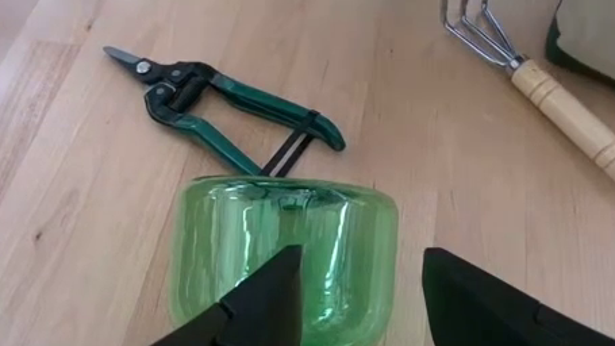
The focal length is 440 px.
depth from camera for point [371, 47]
(in cm) approx. 27.4 centimetres
Out of point [544, 202] and point [477, 7], which is closer in? point [544, 202]
Is the separation between point [345, 10] and the camera under 60 centimetres? yes
